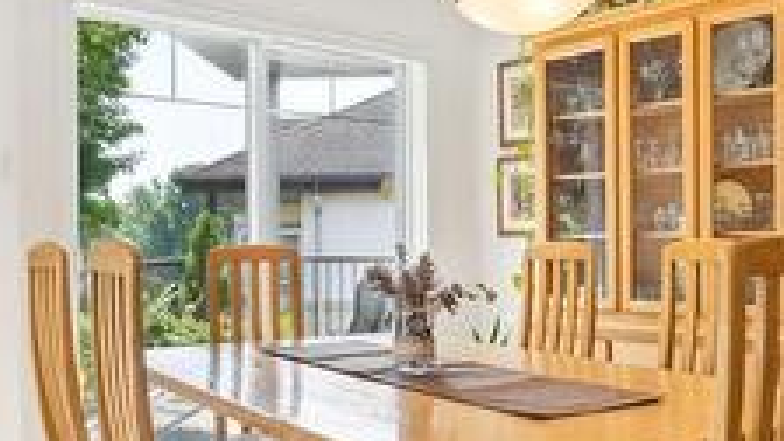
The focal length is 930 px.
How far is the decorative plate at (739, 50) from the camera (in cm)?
330.7
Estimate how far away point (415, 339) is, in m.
2.328
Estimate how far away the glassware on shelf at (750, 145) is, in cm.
333.6
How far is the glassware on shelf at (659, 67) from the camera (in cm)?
358.6
